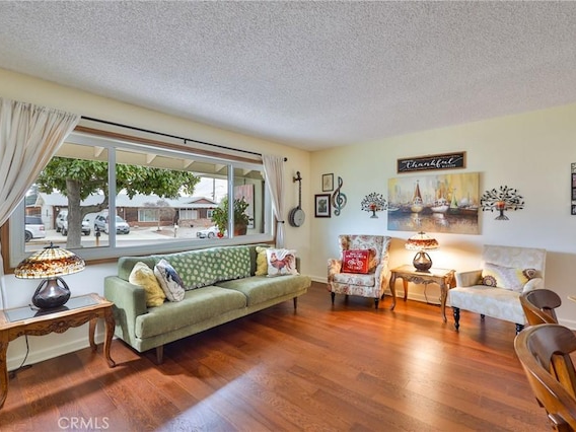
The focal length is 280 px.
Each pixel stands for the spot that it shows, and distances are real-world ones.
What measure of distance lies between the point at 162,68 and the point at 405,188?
3.43 metres

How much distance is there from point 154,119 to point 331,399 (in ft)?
11.0

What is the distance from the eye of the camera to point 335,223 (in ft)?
16.6

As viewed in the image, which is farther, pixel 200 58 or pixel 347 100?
pixel 347 100

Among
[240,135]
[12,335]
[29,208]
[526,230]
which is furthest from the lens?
[240,135]

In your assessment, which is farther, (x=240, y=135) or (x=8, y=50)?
(x=240, y=135)

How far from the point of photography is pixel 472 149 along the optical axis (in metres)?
3.63

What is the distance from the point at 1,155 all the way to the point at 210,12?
211 centimetres

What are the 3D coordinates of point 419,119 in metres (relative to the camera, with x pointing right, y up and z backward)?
(1.68, 1.23, -3.50)

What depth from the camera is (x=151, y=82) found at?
8.64ft

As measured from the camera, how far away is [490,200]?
11.5 ft

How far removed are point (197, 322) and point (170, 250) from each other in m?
1.15

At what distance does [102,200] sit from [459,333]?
13.3 ft

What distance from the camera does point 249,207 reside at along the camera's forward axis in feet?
15.3

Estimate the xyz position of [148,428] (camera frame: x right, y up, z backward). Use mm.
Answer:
(-833, -1276, -1741)

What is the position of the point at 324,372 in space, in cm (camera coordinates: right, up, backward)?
(30, -127, -227)

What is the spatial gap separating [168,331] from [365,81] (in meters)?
2.81

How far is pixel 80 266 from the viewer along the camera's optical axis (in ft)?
7.76

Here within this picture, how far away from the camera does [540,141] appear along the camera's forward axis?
3.15 m

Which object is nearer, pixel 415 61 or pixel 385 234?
pixel 415 61

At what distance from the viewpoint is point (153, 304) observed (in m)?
2.61

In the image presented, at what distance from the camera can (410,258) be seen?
4151 mm

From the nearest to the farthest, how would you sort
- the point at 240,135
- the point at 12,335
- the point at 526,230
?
the point at 12,335
the point at 526,230
the point at 240,135
